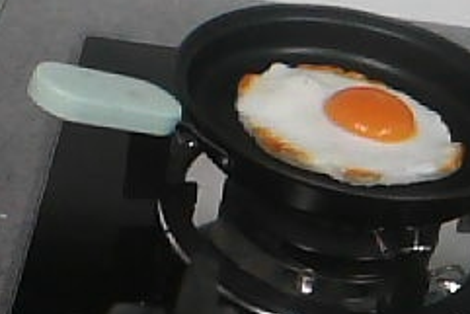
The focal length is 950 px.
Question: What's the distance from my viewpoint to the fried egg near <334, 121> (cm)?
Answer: 43.6 cm

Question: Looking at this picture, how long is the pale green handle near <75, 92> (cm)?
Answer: 6.1 cm

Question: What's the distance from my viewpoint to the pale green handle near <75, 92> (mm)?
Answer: 351 mm

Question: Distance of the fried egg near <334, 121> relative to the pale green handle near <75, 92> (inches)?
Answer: 5.4 in

